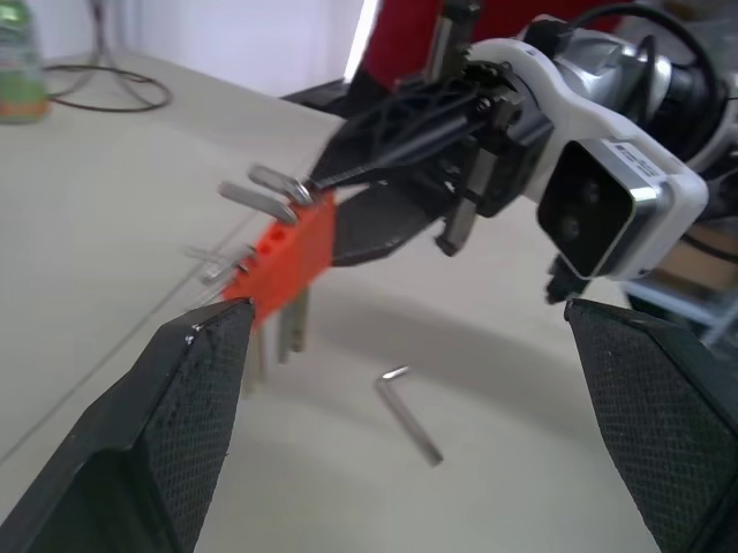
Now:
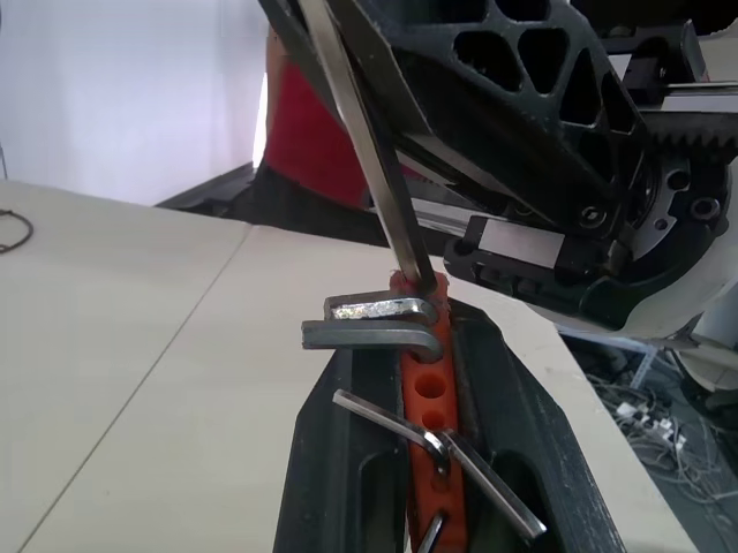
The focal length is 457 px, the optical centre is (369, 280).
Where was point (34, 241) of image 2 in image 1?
[173, 105]
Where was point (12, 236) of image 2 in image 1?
[154, 98]
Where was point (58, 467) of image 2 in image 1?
[198, 244]
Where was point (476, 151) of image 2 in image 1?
on the gripper
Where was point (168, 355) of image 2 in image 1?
hidden
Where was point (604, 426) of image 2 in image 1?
hidden
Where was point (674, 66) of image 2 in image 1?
moved
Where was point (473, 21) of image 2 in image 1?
on the gripper
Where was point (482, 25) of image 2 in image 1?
on the gripper
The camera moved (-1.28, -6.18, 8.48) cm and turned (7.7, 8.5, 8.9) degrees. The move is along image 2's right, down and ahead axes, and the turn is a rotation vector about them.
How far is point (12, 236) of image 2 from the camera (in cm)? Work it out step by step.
Match in image 1: (154, 98)
Lens distortion: too large to triangulate
Depth by eye ≈ 48.6 cm
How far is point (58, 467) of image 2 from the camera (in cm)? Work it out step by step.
Match in image 1: (198, 244)
Lens distortion: small
Corrected for the turn = (198, 244) rotated by (-7.7, -8.5, -8.9) degrees = (116, 339)
Disparity in y = 339 − 467 = -128 px
Pixels from centre = 339 − 280 = 59 px
Depth = (focal length × move down − pixels from centre × move ahead) ÷ disparity = (457 × (-6.18) − 59 × 8.48) ÷ (-128) = (-2824.26 − 500.32) ÷ (-128) = -3324.58 ÷ (-128) = 26.0 cm
